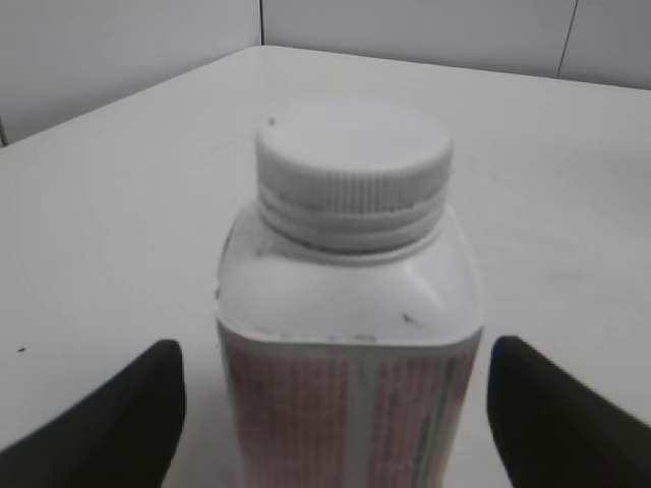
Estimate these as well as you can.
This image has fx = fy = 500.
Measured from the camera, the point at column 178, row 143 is 0.432 meters away.
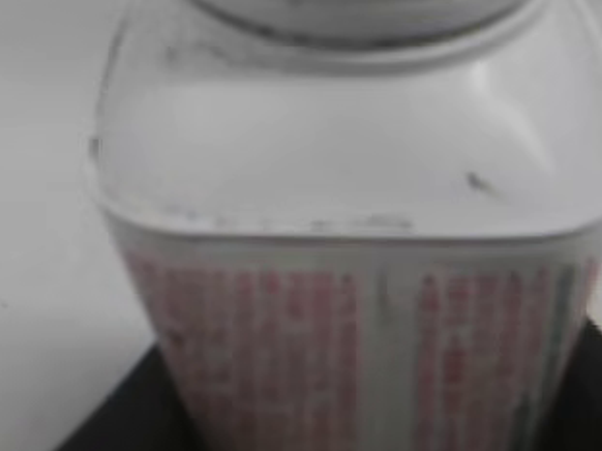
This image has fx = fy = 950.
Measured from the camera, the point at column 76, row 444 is 0.093 meters away.
